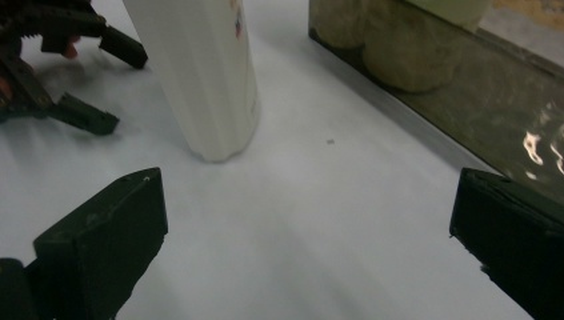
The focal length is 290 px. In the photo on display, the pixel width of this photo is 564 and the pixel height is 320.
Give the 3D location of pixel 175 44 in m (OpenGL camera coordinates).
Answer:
(-0.053, 0.057, -0.143)

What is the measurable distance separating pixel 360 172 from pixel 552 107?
0.359 feet

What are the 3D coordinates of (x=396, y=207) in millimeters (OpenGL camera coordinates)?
(76, -31, -192)

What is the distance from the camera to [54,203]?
204mm

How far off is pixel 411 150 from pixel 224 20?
0.516 ft

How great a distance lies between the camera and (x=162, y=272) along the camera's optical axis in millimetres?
174

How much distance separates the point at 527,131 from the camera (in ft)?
0.555

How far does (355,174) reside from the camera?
0.679 ft

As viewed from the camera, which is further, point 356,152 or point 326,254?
point 356,152

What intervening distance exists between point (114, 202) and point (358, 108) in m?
0.210

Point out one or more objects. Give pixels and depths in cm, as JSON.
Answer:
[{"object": "bottle", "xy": [207, 74], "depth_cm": 15.9}]

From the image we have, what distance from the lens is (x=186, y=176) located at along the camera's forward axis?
8.35 inches

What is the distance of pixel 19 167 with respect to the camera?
0.223 metres

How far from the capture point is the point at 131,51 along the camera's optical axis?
267mm

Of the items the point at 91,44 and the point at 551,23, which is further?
the point at 91,44

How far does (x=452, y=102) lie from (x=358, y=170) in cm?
8.0

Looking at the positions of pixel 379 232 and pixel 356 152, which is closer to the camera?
pixel 379 232

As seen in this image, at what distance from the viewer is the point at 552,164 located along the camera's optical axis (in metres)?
0.168
